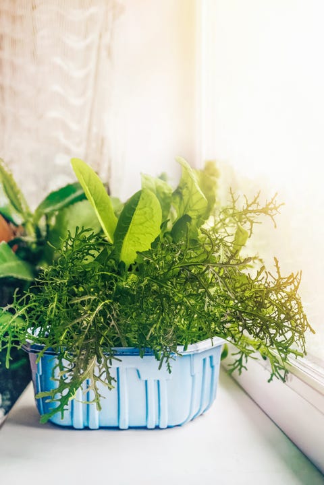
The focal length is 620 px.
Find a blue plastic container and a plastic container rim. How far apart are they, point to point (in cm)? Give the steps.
Blue plastic container: at (139, 389), depth ≈ 52.3 cm
Plastic container rim: at (135, 351), depth ≈ 50.8 cm
Offset across the image ≈ 3.5 cm
Depth offset = 52.3 - 50.8 = 1.5 cm
Straight-line distance = √(offset across the image² + depth offset²) = √(3.5² + 1.5²) = 3.8 cm
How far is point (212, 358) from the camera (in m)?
0.548
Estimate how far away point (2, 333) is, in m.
0.476
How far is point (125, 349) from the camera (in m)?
0.508
